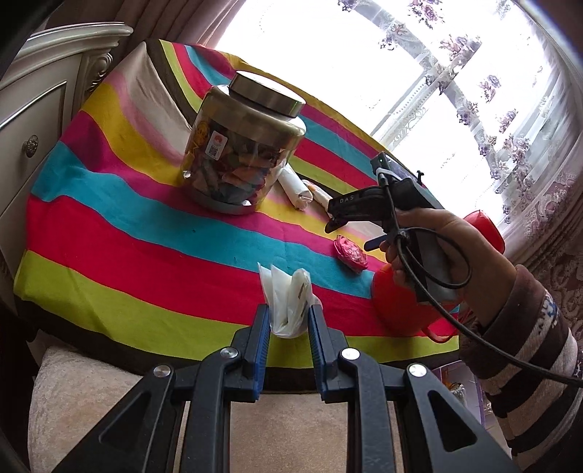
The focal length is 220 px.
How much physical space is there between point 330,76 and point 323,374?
684mm

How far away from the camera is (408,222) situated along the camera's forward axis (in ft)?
0.709

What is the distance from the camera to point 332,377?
0.223 feet

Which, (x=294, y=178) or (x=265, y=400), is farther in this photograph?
(x=294, y=178)

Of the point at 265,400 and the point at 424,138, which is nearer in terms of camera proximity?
the point at 265,400

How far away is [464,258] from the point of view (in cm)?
15.7

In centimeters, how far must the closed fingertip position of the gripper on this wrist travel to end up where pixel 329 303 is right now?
17.3

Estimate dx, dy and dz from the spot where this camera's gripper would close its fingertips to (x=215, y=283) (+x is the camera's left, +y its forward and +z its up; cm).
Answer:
(7.3, 8.9, 0.1)

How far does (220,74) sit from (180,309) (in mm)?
507

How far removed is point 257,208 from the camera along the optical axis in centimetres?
32.4

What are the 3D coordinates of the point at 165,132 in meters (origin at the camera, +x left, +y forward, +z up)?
(0.180, 0.263, 0.176)

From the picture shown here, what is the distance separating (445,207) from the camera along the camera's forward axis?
849 mm

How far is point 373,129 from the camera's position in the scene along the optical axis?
622 millimetres

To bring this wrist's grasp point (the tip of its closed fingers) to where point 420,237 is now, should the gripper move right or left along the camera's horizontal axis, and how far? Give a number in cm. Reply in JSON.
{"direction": "right", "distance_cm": 13.2}

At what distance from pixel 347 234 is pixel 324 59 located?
0.493 m

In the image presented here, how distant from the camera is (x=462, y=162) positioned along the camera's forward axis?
67.2cm

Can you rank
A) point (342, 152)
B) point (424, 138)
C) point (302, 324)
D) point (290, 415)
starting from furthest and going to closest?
point (424, 138) > point (342, 152) > point (290, 415) > point (302, 324)

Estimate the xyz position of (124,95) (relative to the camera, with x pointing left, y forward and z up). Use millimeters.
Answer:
(208, 176, 198)

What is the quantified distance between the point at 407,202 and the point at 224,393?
24.2 centimetres

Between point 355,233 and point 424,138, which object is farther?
point 424,138

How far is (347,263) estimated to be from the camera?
14.11 inches

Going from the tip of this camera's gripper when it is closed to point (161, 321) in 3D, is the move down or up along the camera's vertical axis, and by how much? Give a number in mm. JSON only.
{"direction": "down", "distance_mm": 25}

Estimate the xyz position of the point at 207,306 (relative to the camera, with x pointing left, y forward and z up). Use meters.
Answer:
(0.076, 0.199, -0.053)

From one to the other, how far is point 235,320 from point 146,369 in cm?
9.9

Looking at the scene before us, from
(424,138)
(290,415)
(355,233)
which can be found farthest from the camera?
(424,138)

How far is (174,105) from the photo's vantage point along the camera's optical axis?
0.858 feet

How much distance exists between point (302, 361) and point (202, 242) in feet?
0.559
